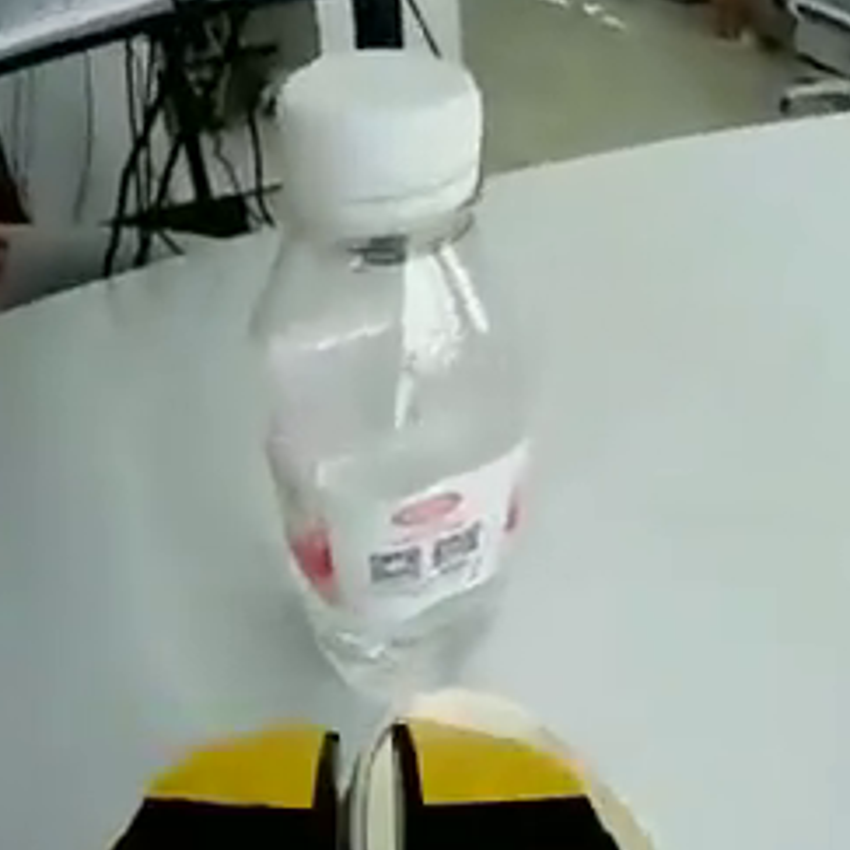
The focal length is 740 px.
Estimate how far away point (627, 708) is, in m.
0.20
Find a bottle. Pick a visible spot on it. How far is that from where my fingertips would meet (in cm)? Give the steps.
Where the fingertips would meet: pixel (406, 694), depth ≈ 12.8 cm
Bottle: pixel (393, 379), depth ≈ 12.4 cm
Forward = object depth − fingertip depth = 12.4 − 12.8 = -0.4 cm
Right of the fingertips ≈ -0.3 cm
Down from the fingertips ≈ -5.8 cm
Distance = √(forward² + right² + down²) = √((-0.4)² + (-0.3)² + (-5.8)²) = 5.8 cm
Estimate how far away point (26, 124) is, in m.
1.46
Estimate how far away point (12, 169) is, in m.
1.53
